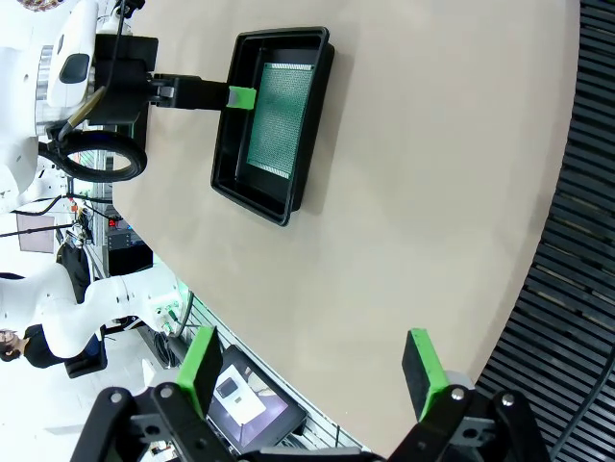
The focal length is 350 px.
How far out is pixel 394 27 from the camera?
246mm

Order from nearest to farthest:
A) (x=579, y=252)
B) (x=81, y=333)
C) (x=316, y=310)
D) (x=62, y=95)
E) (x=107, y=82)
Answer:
(x=579, y=252) → (x=62, y=95) → (x=107, y=82) → (x=316, y=310) → (x=81, y=333)

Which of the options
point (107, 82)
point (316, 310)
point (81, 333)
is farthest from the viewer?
point (81, 333)

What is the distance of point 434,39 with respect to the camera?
0.737ft

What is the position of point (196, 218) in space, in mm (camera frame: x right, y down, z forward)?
(-169, -35, 507)

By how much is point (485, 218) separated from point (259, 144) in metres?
0.258

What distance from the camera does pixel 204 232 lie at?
1.626ft

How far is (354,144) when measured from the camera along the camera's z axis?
29.4 cm

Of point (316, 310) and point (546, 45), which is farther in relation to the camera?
point (316, 310)

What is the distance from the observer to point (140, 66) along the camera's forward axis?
10.40 inches

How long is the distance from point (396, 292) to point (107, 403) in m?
0.244

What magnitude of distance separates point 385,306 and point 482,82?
0.658ft

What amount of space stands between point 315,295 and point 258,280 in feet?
0.312

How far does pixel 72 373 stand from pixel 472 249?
2.792m

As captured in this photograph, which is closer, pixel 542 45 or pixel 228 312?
pixel 542 45

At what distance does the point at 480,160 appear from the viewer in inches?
8.65

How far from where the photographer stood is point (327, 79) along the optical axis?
29.9 cm

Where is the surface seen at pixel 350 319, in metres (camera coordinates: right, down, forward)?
(0.042, 0.075, 0.323)

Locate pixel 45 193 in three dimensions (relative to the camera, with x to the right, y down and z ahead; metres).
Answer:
(-1.381, -0.248, 1.437)

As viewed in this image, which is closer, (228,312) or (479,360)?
(479,360)

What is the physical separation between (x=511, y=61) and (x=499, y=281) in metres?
0.159

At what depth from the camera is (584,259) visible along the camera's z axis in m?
0.162

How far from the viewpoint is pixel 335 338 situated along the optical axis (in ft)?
1.114
